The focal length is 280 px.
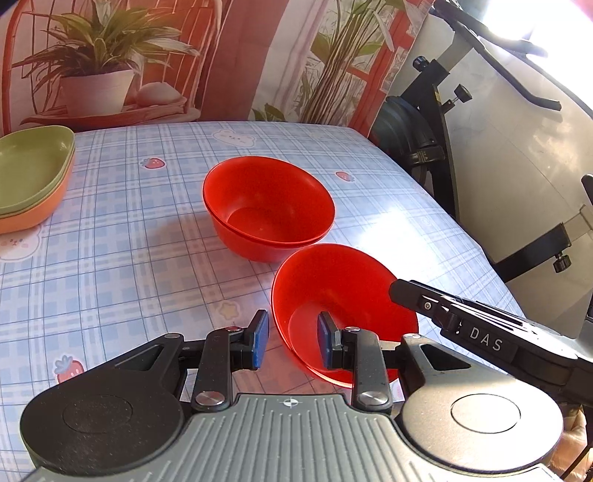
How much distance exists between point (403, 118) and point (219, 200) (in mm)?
696

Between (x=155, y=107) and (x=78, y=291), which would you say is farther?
(x=155, y=107)

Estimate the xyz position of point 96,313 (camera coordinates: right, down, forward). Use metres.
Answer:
(-0.138, 0.046, 0.156)

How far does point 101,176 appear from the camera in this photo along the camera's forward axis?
0.785ft

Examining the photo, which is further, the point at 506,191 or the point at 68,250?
the point at 506,191

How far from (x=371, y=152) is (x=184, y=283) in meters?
0.416

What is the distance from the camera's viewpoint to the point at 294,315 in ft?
0.657

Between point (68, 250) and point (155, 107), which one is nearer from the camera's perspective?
point (68, 250)

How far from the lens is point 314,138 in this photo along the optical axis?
0.437 m

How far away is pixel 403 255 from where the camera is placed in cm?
30.7

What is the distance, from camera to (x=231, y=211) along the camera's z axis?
0.826ft

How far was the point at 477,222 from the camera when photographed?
30.57 inches

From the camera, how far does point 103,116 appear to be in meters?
0.355

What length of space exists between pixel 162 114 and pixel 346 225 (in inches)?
15.48

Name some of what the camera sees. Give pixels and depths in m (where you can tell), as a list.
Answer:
- exercise bike (426, 141): 0.660 m
- orange plate (36, 217)
- table (111, 260): 0.187 m

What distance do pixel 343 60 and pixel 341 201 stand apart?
0.394 meters

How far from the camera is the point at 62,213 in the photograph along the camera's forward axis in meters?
0.194

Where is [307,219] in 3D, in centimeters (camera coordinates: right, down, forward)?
(1.6, -2.6, 25.5)
